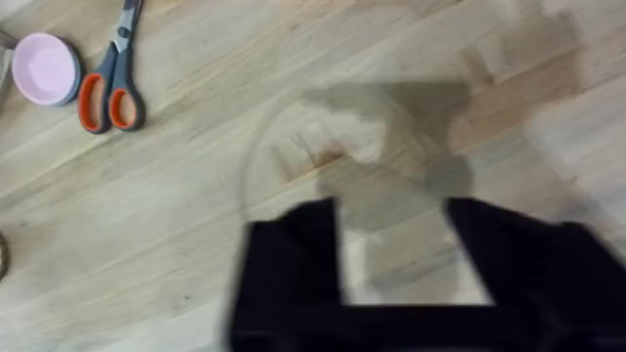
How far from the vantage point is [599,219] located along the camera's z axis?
36.1 centimetres

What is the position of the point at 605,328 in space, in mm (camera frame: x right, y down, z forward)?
(87, 44, 105)

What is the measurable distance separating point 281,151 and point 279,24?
5.30 inches

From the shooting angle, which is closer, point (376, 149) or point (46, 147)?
point (376, 149)

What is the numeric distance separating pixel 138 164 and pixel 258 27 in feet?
0.70

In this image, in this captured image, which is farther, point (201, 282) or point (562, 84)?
point (201, 282)

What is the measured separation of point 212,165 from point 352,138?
0.16 meters

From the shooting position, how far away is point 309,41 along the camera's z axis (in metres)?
0.38

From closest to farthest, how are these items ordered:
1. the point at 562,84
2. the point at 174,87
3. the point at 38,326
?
1. the point at 562,84
2. the point at 174,87
3. the point at 38,326

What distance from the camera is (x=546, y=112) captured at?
35.5 cm

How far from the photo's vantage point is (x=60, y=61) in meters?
0.41

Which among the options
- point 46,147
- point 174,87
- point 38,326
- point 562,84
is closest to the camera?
point 562,84

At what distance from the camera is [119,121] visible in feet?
1.35

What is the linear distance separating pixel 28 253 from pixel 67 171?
12.7 cm

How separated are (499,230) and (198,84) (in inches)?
13.68

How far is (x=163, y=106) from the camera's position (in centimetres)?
41.1

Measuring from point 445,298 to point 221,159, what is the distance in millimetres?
295

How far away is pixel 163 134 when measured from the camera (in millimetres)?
415

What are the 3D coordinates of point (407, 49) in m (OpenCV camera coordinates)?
(0.100, -0.134, 0.366)

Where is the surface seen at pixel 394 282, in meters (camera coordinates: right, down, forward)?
(0.094, 0.115, 0.398)

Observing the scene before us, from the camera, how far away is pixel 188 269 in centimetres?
43.2

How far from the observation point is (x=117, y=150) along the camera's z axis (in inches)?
16.74

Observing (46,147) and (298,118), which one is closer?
(298,118)
